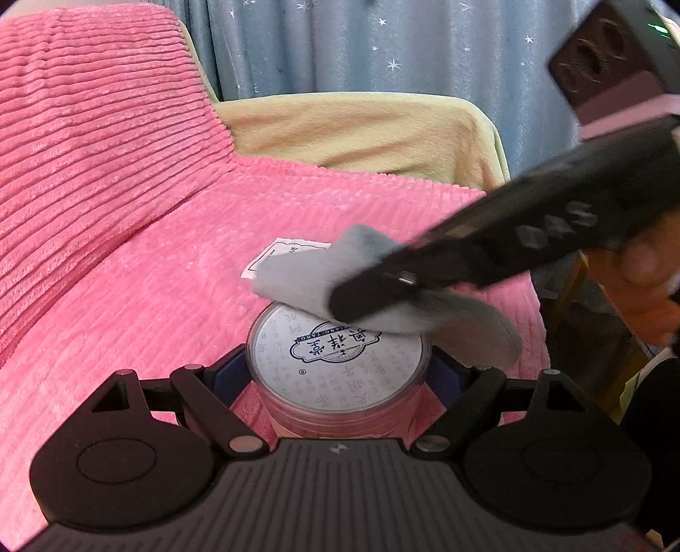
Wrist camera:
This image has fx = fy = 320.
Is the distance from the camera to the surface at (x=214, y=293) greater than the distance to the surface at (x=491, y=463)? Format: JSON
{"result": true}
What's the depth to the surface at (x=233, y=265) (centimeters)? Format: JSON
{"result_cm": 30.0}
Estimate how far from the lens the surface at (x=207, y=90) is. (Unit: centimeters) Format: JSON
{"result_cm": 55.8}
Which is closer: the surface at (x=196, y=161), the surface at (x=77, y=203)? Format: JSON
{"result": "surface at (x=77, y=203)"}
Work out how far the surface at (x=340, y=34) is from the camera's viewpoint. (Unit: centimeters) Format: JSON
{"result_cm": 51.6}
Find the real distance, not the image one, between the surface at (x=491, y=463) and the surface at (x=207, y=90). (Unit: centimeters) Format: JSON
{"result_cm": 74.7}
